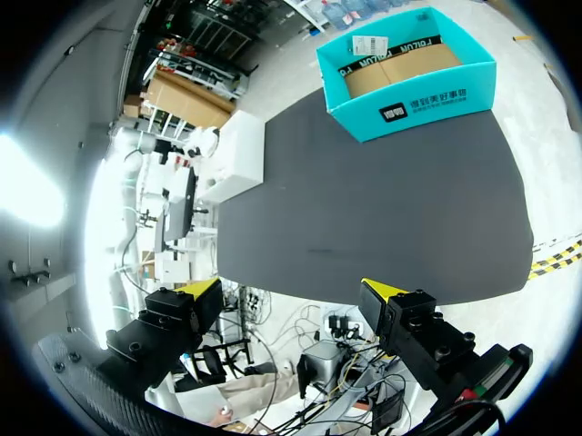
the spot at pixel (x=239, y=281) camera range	30 inches
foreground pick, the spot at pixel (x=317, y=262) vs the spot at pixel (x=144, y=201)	the spot at pixel (x=317, y=262)
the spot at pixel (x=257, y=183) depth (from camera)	29 inches
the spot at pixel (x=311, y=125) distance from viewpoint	24 inches
